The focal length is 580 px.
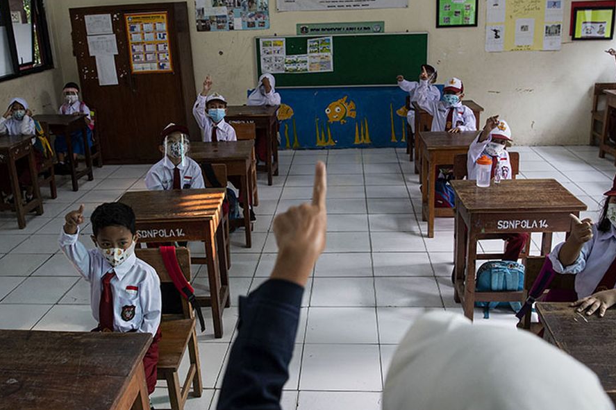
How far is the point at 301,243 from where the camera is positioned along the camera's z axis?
837 mm

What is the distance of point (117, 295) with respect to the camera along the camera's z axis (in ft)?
8.30

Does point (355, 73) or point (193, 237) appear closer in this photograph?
point (193, 237)

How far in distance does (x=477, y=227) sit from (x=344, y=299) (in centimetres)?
103

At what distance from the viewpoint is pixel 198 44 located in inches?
305

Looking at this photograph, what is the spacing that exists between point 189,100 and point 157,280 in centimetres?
523

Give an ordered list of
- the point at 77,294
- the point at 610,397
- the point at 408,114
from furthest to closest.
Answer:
the point at 408,114, the point at 77,294, the point at 610,397

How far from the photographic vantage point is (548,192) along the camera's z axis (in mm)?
3575

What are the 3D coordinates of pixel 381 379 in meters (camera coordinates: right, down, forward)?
(0.39, 0.91, 3.05)

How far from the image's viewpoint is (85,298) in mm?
4046

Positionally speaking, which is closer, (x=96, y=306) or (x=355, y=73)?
(x=96, y=306)

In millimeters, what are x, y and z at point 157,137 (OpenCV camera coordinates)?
(-1947, -875, 7472)

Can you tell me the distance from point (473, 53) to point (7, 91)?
18.8ft

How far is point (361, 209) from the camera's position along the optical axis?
558cm

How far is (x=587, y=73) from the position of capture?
296 inches

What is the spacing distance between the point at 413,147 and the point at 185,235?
439cm

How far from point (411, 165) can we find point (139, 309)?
196 inches

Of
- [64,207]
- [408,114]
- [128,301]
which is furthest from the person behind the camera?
[408,114]

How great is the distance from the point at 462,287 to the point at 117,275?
2.22 meters

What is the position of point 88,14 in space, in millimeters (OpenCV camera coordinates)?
(-2714, -2362, 7092)

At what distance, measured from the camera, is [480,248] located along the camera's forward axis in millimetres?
4583

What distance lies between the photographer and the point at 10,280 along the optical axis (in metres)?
4.36

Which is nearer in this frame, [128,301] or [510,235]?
[128,301]
